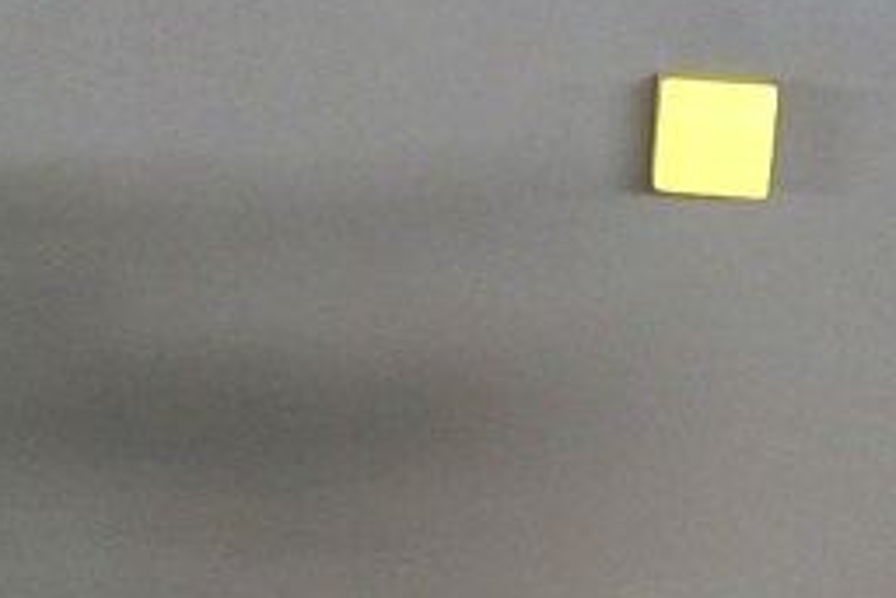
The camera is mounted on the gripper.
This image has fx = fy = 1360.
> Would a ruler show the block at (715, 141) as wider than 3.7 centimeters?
yes
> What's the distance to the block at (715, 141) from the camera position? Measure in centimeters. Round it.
roughly 58 centimeters
